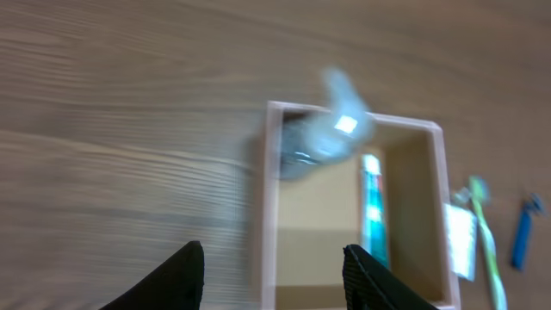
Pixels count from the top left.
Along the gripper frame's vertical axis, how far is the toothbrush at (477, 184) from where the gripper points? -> Down by 0.153 m
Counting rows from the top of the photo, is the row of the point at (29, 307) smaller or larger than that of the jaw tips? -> Larger
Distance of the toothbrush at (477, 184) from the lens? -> 0.423 m
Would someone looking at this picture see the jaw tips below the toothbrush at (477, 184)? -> Yes
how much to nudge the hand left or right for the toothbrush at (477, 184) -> Right by 0.306 m
